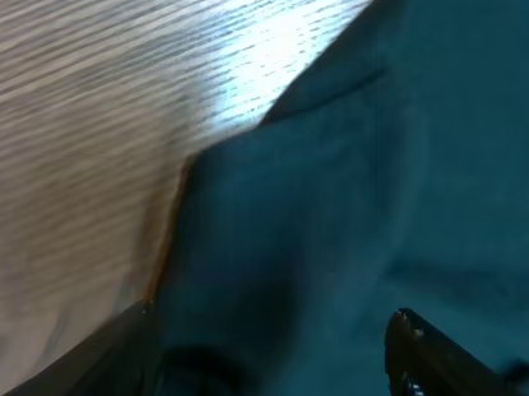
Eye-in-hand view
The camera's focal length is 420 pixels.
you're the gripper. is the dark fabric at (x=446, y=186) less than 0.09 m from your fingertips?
No

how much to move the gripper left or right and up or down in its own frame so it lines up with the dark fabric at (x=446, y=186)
0.084 m right and 0.022 m down

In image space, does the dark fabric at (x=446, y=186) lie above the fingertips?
Yes

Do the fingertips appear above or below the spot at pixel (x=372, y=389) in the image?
Above

